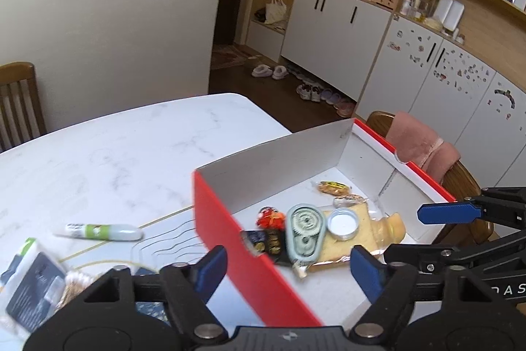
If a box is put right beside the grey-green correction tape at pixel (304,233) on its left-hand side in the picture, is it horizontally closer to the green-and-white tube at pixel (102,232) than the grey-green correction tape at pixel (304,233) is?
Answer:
yes
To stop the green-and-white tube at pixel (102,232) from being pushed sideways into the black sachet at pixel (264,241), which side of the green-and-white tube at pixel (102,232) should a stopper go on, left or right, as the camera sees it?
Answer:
right
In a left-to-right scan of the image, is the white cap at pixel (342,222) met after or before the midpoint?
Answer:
after
